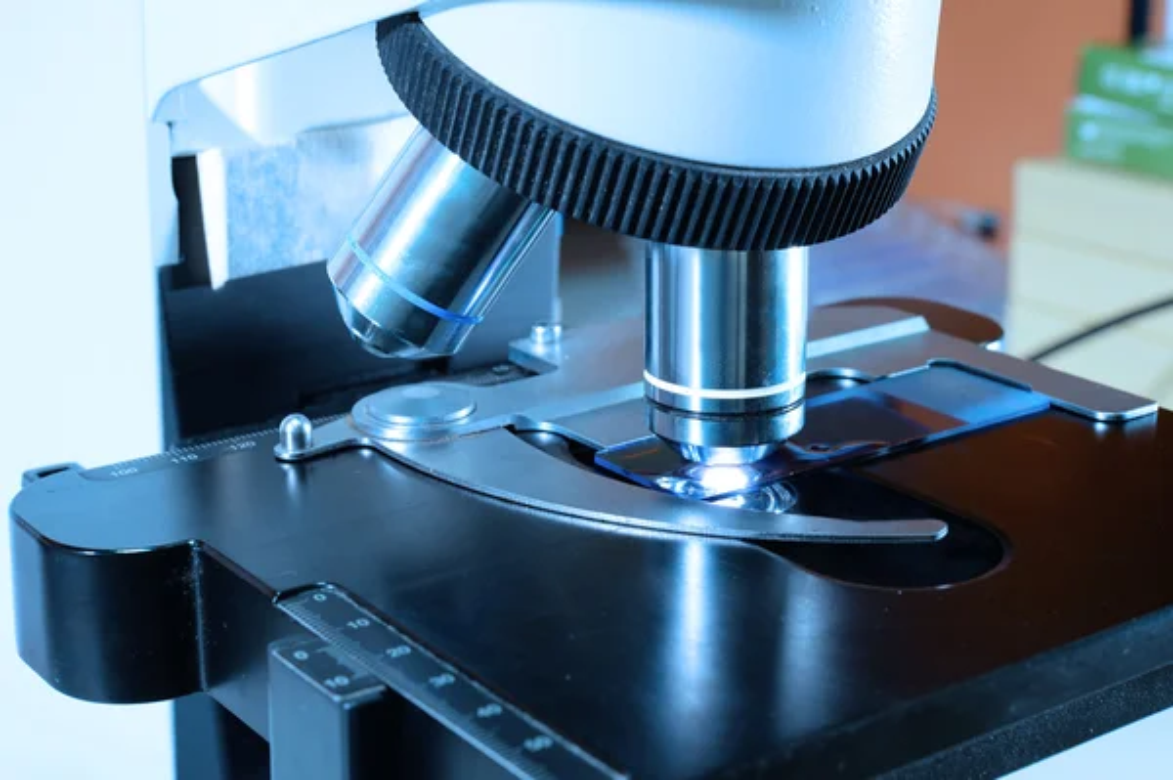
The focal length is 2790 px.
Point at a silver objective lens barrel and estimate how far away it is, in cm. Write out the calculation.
Location: (431, 253)
Endpoints: (366, 348), (483, 176)
Apparent span = √((483 − 366)² + (348 − 176)²) = 208 px
Physical span ≈ 3.2 cm
Depth = focal length × physical span / apparent span = 2790 × 3.2 / 208 = 42.9 cm
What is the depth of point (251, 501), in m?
0.447
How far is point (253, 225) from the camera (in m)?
0.497
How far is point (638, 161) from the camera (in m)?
0.386
